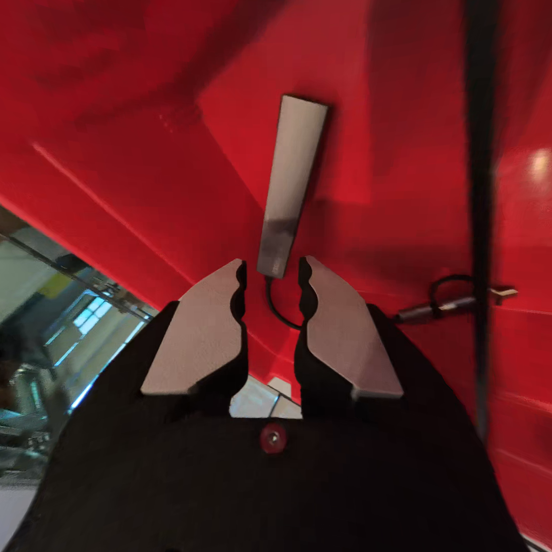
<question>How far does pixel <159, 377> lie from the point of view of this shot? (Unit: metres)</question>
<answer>Approximately 0.065 m.</answer>
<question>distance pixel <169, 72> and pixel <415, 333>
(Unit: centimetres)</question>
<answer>Approximately 20.3 cm.</answer>
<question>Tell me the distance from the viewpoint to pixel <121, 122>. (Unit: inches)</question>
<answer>Approximately 4.4 in.</answer>
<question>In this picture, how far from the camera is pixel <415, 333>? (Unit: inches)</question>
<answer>Approximately 6.2 in.</answer>
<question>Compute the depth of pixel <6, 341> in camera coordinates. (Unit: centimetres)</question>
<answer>Approximately 474.0 cm.</answer>
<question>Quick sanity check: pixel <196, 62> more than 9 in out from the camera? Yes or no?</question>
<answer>No.</answer>
